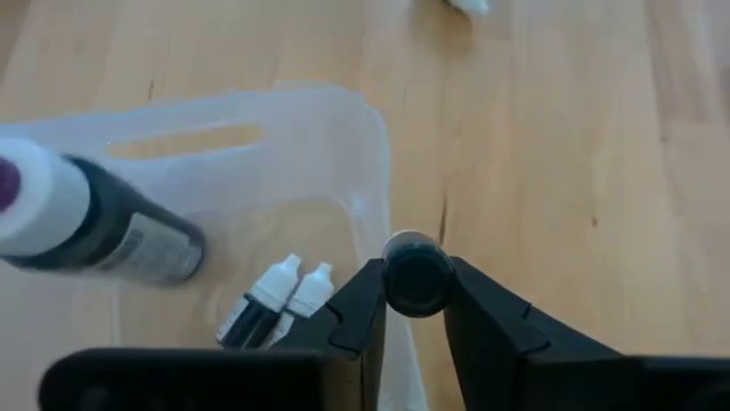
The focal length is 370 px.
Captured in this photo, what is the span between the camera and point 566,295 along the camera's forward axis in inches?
7.80

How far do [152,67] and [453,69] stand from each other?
0.569ft

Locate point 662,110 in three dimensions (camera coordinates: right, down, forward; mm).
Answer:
(187, -63, 233)

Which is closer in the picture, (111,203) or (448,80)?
(111,203)

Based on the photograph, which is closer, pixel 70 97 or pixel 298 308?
pixel 298 308

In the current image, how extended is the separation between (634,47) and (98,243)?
1.025 feet

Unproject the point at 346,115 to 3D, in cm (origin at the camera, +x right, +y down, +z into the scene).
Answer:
(-1.2, -5.3, 20.9)

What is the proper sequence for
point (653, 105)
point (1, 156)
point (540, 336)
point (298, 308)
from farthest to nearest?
1. point (653, 105)
2. point (298, 308)
3. point (1, 156)
4. point (540, 336)

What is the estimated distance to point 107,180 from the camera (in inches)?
4.40

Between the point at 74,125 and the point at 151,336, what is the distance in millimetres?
118

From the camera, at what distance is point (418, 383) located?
0.18 meters

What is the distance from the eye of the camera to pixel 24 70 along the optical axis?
0.644 ft

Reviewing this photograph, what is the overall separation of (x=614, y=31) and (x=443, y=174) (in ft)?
0.53

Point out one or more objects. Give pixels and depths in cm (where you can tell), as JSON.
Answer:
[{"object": "clear plastic rectangular tray", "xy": [341, 136]}, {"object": "dark-capped bottle", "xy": [415, 274], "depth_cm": 9.0}]

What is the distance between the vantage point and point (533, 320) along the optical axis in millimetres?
67

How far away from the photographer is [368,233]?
19.2cm

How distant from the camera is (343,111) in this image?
0.687ft

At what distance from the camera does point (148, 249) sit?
131 mm
